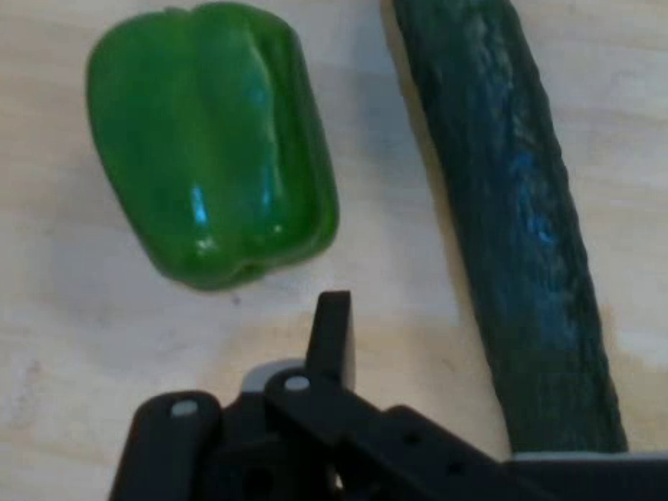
What would you say the width of the pepper seen at (209, 137) is (inches)? Number only.
2.7
what is distance between the pepper seen at (209, 137) and the cucumber seen at (471, 64)
In inches, please. Number only.
3.2
